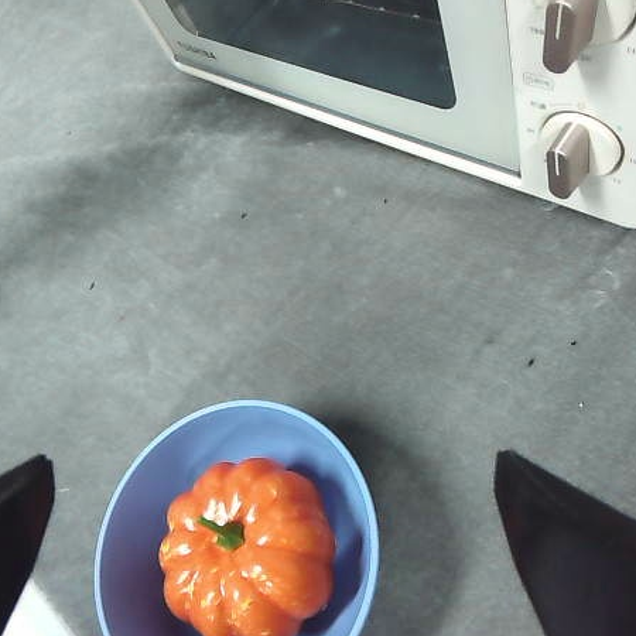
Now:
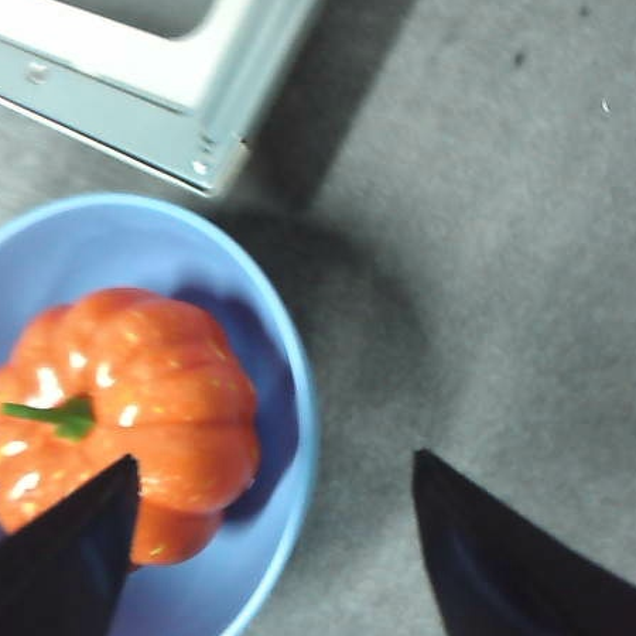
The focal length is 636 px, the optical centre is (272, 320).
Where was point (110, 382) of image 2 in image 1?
[256, 517]
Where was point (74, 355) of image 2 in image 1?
[236, 496]
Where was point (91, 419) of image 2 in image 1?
[241, 537]
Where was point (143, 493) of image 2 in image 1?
[264, 592]
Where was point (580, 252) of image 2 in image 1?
hidden
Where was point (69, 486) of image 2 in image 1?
[221, 579]
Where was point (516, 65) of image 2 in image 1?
[529, 366]
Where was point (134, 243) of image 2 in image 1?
[272, 430]
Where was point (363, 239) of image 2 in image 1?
[419, 456]
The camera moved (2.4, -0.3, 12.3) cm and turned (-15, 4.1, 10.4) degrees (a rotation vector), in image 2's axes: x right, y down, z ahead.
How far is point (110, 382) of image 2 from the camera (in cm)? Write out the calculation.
In image 1: (256, 517)
Lens distortion: small
Corrected for the turn = (256, 517) rotated by (15, -4.1, -10.4) degrees = (232, 349)
Shift in x = 232 - 110 = 122 px
Pixels from centre = 232 - 272 = -40 px
Depth = (focal length * move right - pixels from centre * move ahead) / shift = (636 * 2.4 - (-40) * 12.3) / 122 = (1526.4 - (-492)) / 122 = 2018.4 / 122 = 16.5 cm
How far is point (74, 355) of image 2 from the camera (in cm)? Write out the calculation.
In image 1: (236, 496)
Lens distortion: small
Corrected for the turn = (236, 496) rotated by (15, -4.1, -10.4) degrees = (209, 334)
Shift in x = 209 - 74 = 135 px
Pixels from centre = 209 - 272 = -63 px
Depth = (focal length * move right - pixels from centre * move ahead) / shift = (636 * 2.4 - (-63) * 12.3) / 135 = (1526.4 - (-774.9)) / 135 = 2301.3 / 135 = 17.0 cm
